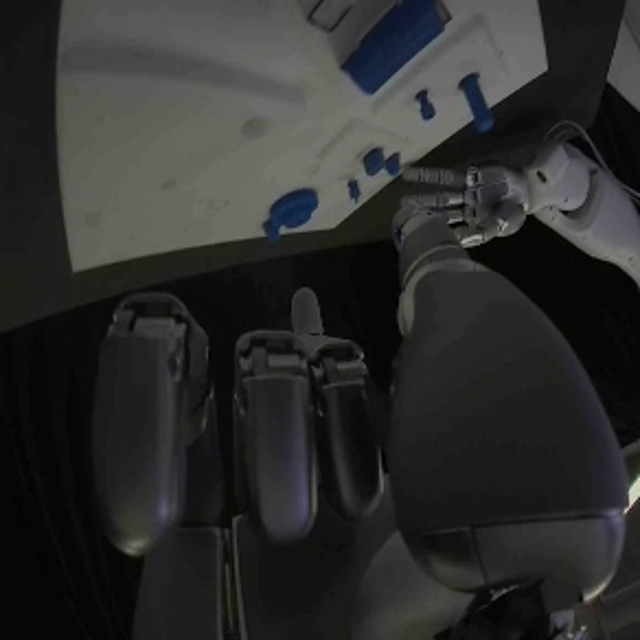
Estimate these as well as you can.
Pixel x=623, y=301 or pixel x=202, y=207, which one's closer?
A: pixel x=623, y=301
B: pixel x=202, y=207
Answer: B
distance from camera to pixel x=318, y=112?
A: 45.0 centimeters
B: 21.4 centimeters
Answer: B
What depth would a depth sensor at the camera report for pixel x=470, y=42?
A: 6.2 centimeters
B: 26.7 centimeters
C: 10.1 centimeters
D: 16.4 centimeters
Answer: D
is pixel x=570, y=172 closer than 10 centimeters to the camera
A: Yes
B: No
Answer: B
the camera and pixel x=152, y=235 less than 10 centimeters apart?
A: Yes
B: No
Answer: B
